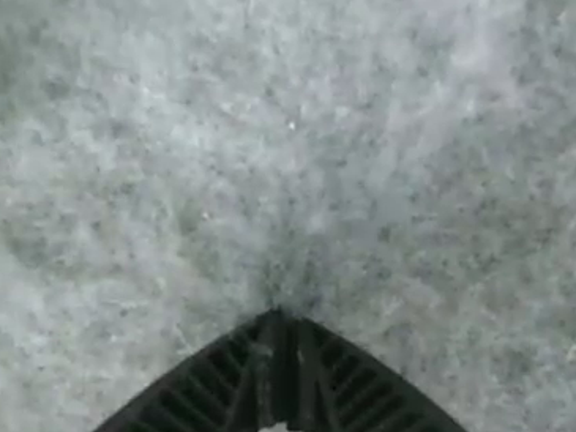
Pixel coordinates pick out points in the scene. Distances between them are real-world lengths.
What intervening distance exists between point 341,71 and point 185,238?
36mm

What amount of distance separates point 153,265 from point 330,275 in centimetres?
2.8

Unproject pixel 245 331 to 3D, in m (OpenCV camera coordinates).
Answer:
(-0.007, 0.018, 0.113)

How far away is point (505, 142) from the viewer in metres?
0.111

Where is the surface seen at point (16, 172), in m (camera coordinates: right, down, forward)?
(-0.041, -0.007, 0.111)

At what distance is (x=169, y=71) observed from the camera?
0.108 m

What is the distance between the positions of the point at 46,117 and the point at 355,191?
48 millimetres

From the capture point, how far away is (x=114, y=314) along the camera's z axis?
11.6cm

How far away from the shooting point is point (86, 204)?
4.41 inches

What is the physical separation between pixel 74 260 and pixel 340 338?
1.70 inches

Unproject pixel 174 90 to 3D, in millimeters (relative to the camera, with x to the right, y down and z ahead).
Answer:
(-17, -19, 108)

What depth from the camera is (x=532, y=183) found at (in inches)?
4.45

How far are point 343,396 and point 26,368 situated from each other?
52 mm

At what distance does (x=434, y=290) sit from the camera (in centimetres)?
11.7

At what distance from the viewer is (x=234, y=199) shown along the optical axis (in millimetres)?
112

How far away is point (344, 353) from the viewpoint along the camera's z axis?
0.109 metres

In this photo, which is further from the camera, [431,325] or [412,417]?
[431,325]

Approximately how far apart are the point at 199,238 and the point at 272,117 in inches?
0.88

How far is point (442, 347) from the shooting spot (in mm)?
120
